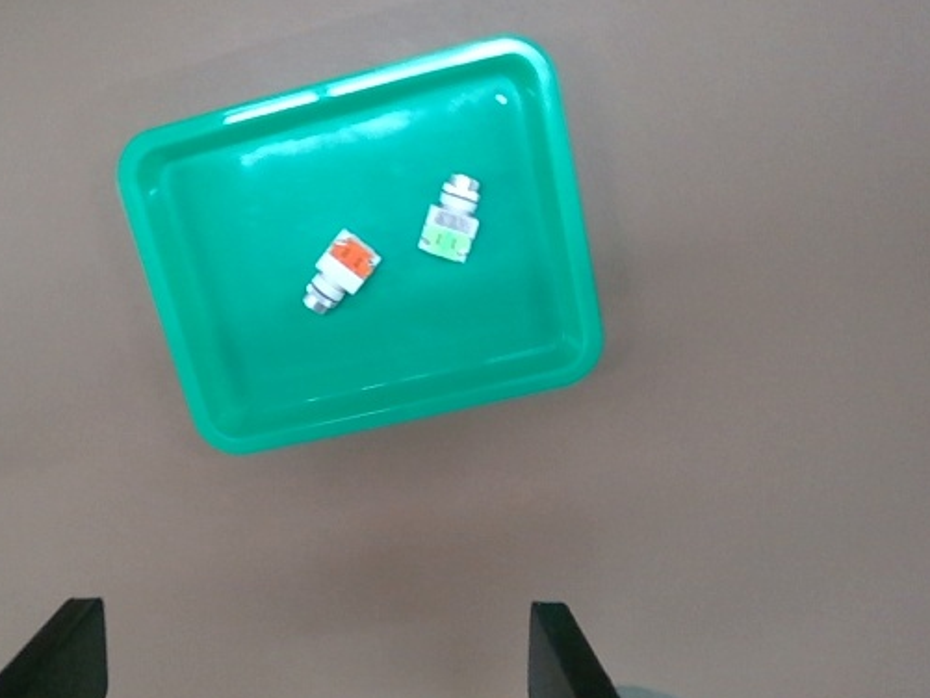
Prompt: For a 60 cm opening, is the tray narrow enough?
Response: Yes

